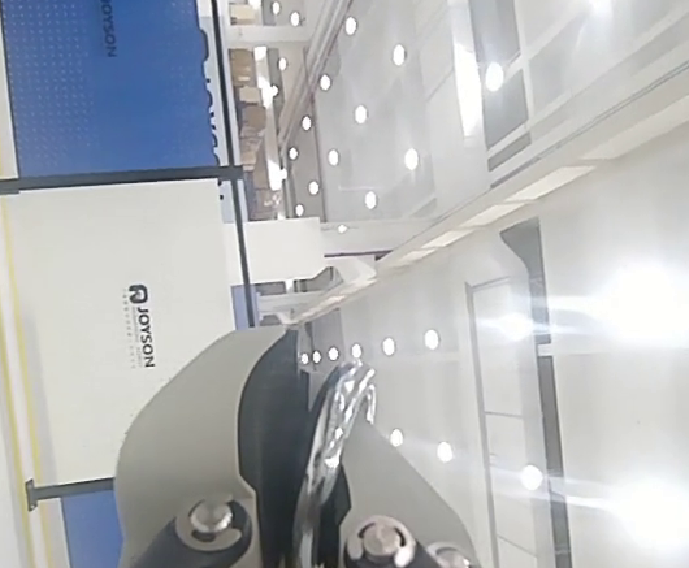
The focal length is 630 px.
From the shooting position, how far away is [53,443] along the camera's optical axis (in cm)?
284.2

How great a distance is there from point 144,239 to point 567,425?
5747 mm

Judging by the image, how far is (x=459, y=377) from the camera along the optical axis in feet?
27.582

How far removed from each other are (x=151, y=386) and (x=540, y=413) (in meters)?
5.672

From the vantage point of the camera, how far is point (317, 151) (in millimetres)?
10349

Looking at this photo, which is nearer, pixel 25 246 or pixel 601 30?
pixel 25 246

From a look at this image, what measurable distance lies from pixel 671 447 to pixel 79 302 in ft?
19.100

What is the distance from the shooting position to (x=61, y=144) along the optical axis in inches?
117.26

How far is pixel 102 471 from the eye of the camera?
9.393ft

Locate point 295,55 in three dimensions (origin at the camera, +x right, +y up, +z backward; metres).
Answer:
(-0.762, 3.489, -10.223)

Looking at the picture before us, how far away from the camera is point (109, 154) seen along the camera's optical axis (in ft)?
9.903

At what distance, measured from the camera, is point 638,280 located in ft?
21.542

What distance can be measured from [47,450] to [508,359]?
6055 mm

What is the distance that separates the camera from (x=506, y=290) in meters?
7.827

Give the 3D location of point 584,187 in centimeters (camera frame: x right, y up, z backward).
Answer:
(262.4, 103.5, -713.3)

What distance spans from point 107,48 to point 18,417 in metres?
1.796

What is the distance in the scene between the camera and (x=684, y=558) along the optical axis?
5949 millimetres

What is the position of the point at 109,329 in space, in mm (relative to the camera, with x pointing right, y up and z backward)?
(-1121, -211, -2933)

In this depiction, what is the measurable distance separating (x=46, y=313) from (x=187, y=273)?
2.283 ft
